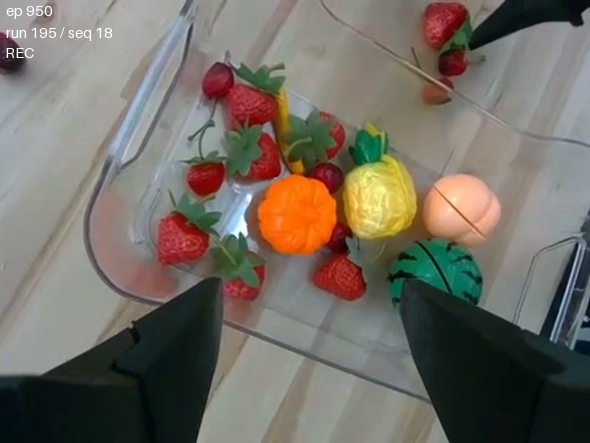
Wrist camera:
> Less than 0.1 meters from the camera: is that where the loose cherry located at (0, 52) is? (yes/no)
no
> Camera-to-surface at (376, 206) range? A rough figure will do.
0.26 meters
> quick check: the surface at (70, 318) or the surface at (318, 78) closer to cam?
the surface at (70, 318)
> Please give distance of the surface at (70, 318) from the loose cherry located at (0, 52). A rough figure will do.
0.16 meters
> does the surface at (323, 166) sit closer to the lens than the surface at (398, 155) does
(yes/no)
yes
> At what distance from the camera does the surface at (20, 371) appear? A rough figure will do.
0.23 meters
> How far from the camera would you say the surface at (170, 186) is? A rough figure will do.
0.26 meters
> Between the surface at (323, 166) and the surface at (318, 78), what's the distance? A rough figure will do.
0.07 meters
